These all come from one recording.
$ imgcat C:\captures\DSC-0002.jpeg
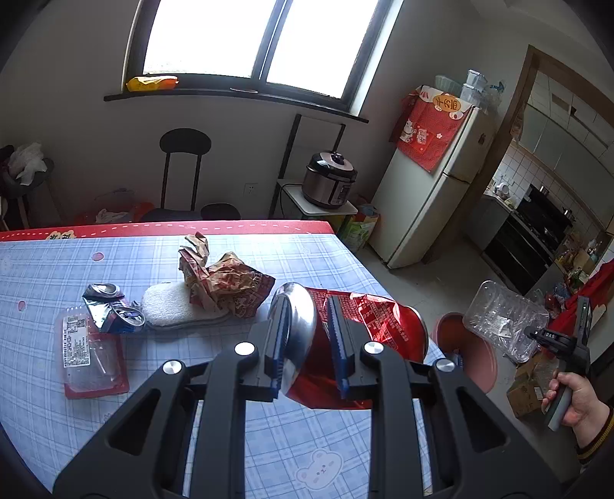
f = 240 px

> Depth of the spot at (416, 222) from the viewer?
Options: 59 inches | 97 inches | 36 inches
59 inches
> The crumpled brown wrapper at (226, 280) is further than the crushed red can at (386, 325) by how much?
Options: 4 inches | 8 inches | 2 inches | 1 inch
8 inches
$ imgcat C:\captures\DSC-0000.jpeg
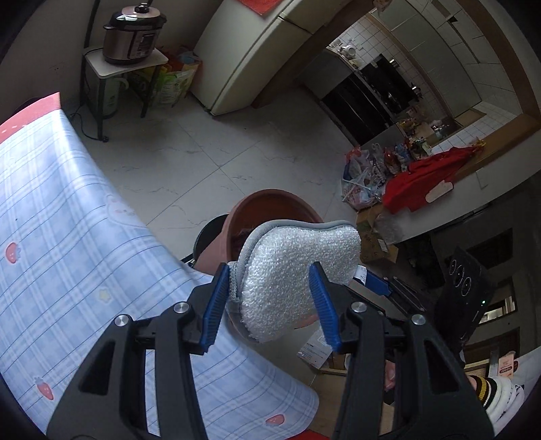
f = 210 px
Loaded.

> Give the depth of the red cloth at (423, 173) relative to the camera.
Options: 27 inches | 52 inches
52 inches
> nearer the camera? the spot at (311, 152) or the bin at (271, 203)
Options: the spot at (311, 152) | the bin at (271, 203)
the bin at (271, 203)
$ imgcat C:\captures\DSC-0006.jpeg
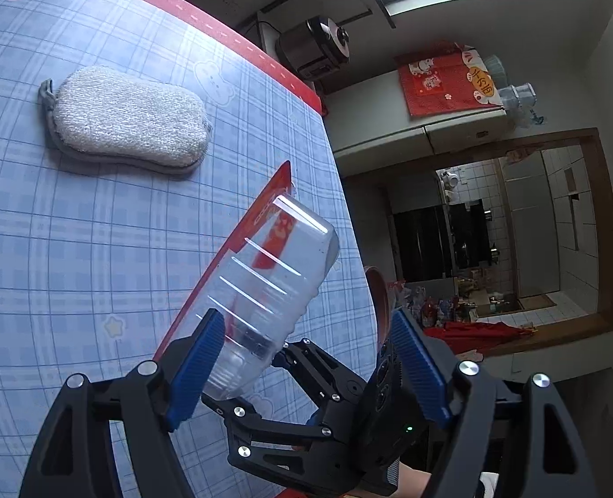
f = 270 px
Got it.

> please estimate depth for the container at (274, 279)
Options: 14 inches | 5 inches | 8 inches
5 inches
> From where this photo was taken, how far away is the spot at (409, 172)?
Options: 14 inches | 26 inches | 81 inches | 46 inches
81 inches
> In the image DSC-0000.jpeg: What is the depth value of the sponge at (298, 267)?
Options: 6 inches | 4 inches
6 inches
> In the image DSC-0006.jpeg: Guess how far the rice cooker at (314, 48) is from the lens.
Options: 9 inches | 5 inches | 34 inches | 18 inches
34 inches
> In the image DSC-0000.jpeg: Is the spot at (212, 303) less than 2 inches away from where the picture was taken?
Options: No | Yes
No
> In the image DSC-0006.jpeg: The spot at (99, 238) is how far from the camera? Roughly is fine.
6 inches
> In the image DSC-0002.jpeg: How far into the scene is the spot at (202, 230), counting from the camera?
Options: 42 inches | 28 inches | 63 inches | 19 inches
19 inches
